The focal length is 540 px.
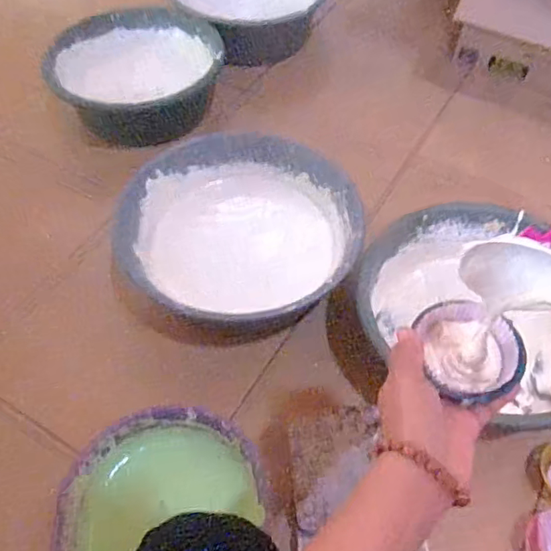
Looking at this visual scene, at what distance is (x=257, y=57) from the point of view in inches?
45.46

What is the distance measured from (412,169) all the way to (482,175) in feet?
0.49

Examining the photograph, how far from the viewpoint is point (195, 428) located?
681 millimetres

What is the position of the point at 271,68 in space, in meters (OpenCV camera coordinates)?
(-0.009, -0.450, 1.167)

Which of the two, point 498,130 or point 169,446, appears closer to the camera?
point 169,446

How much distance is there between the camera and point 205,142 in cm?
92.8

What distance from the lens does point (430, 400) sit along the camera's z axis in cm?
36.2

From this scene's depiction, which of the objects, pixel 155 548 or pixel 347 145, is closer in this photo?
pixel 155 548

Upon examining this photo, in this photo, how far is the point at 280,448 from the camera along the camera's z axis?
687 millimetres

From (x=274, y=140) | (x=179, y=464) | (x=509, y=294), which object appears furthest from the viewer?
(x=274, y=140)

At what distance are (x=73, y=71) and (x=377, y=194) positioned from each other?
0.70 meters

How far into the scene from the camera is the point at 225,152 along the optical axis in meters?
0.94

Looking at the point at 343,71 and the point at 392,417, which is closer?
the point at 392,417

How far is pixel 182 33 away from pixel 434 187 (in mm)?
638

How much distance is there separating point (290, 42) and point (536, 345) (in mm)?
798

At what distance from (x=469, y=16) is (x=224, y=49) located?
54.2cm

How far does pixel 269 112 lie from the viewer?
3.807ft

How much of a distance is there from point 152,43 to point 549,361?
100.5 cm

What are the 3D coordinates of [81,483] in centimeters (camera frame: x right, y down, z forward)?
(-23.3, 25.0, 64.4)

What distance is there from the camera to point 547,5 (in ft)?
3.69

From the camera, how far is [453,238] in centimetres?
85.1

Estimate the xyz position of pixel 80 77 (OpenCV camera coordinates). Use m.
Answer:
(-0.422, -0.427, 1.157)

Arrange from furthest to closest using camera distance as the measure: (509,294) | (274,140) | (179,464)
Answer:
(274,140), (179,464), (509,294)
